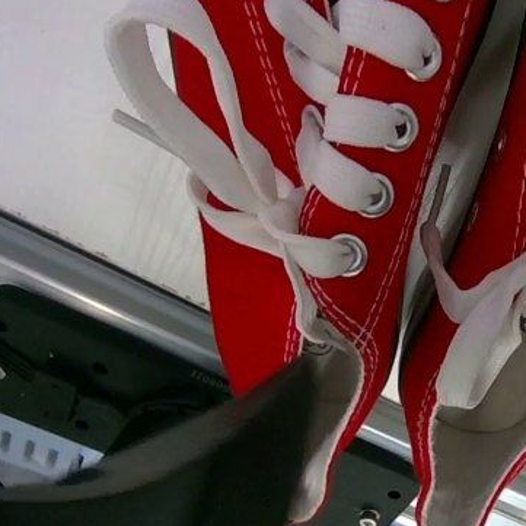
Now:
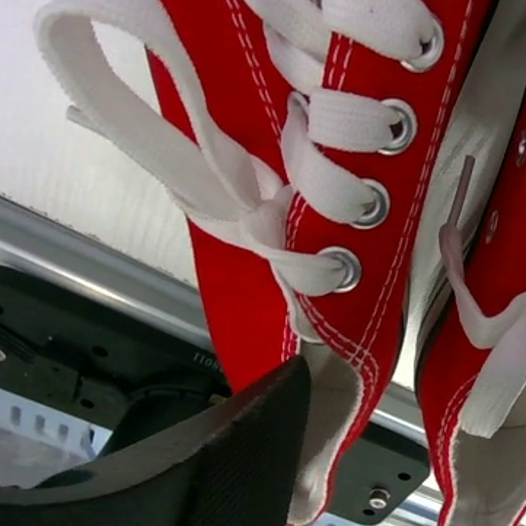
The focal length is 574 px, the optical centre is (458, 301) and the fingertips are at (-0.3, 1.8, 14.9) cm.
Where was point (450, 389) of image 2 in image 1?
[430, 369]
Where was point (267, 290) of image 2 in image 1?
[275, 291]
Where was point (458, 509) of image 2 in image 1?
[435, 498]
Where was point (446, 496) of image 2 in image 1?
[425, 480]
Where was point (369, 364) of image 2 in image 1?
[371, 348]
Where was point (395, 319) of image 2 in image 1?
[394, 306]
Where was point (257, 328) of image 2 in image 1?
[262, 330]
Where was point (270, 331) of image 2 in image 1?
[275, 331]
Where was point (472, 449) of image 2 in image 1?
[452, 441]
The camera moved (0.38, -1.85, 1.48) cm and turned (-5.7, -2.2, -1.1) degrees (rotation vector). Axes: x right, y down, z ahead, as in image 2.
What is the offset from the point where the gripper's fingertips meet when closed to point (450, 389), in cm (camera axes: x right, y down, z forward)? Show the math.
Same point in image 1: (430, 369)
Lens distortion: small
With the camera's turn undone = (430, 369) rotated by (5.7, 2.2, 1.1) degrees = (451, 311)
Shift in y = 311 - 389 = -78 px
Pixels from centre = 311 - 301 = 10 px
Depth = (focal length * move down - pixels from centre * move ahead) / shift = (574 * (-1.85) - 10 * 1.48) / (-78) = (-1061.9 - 14.8) / (-78) = -1076.7 / (-78) = 13.8 cm
Right of the camera = (x - centre x) * depth / focal length = (450 - 458) * 13.8 / 574 = -0.2 cm
Down from the camera = (y - centre y) * depth / focal length = (389 - 301) * 13.8 / 574 = 2.1 cm
From the fingertips = (right, down, depth) - fingertips = (-0.2, 2.1, 13.8) - (-0.3, 1.8, 14.9) = (0.1, 0.3, -1.1) cm
Between the fingers? yes
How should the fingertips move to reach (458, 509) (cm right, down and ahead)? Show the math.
Same point in image 1: (435, 498)
Lens distortion: small
With the camera's turn undone = (435, 498) rotated by (5.7, 2.2, 1.1) degrees = (454, 436)
Shift in y = 436 - 509 = -73 px
Pixels from centre = 436 - 301 = 135 px
Depth = (focal length * move down - pixels from centre * move ahead) / shift = (574 * (-1.85) - 135 * 1.48) / (-73) = (-1061.9 - 199.8) / (-73) = -1261.7 / (-73) = 17.3 cm
Right of the camera = (x - centre x) * depth / focal length = (458 - 458) * 17.3 / 574 = 0.0 cm
Down from the camera = (y - centre y) * depth / focal length = (509 - 301) * 17.3 / 574 = 6.3 cm
From the fingertips = (right, down, depth) - fingertips = (0.0, 6.3, 17.3) - (-0.3, 1.8, 14.9) = (0.3, 4.5, 2.4) cm
Between the fingers? no
